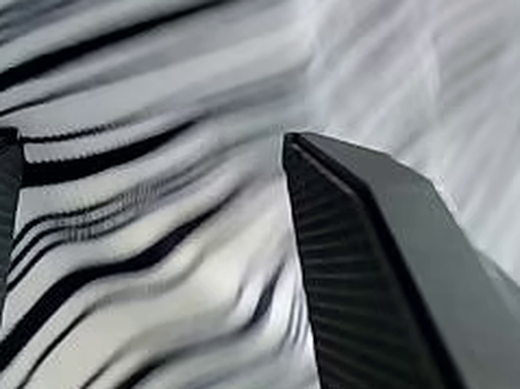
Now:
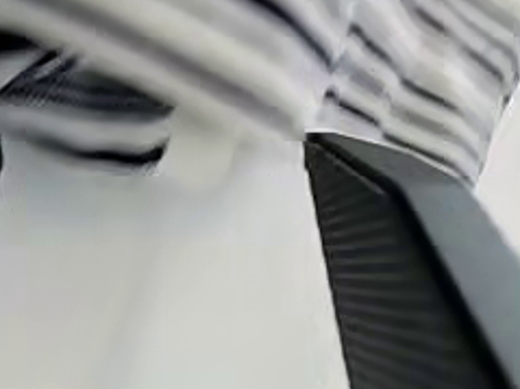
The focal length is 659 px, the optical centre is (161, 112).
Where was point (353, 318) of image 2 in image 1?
on the gripper
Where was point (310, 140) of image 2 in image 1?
on the gripper
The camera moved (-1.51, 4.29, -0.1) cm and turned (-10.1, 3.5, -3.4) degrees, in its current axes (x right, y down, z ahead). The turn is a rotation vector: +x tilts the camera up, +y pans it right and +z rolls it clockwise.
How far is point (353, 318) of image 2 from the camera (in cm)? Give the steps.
In image 1: it moves with the camera, so can't triangulate
Depth by eye ≈ 8.1 cm
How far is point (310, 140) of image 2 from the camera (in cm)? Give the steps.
In image 1: it moves with the camera, so can't triangulate
Depth by eye ≈ 8.4 cm
